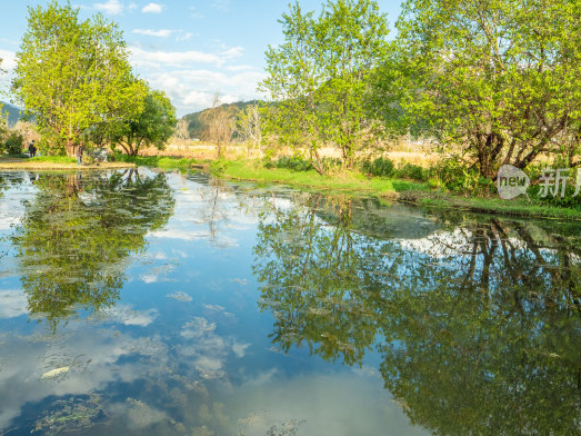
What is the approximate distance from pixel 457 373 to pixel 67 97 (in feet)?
109

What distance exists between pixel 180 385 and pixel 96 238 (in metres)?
6.10

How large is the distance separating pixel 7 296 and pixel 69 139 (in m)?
29.6

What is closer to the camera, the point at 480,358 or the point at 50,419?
the point at 50,419

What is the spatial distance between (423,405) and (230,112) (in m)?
33.9

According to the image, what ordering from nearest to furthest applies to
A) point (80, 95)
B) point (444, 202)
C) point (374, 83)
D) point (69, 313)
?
point (69, 313), point (444, 202), point (374, 83), point (80, 95)

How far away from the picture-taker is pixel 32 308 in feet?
18.4

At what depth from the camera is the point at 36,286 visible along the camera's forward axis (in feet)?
21.0

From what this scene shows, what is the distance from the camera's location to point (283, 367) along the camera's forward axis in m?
4.41

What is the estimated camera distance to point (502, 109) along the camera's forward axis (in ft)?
46.3

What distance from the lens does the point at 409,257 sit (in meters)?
8.50

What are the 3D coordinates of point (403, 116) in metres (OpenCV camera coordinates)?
(4.94, -4.46, 18.96)

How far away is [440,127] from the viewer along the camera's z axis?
55.7 feet

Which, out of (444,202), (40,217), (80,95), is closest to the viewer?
(40,217)

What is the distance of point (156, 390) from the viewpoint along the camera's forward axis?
13.0 feet

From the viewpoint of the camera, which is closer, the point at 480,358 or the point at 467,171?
the point at 480,358

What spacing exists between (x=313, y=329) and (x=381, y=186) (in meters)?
14.8

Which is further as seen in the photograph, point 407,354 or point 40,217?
point 40,217

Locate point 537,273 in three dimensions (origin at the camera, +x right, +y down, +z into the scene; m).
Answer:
(4.23, 0.92, 7.65)

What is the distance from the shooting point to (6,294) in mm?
6077

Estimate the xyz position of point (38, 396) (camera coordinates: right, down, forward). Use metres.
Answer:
(-2.05, 1.44, 3.80)

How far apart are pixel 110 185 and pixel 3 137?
26.9 meters

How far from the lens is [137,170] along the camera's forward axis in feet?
98.4
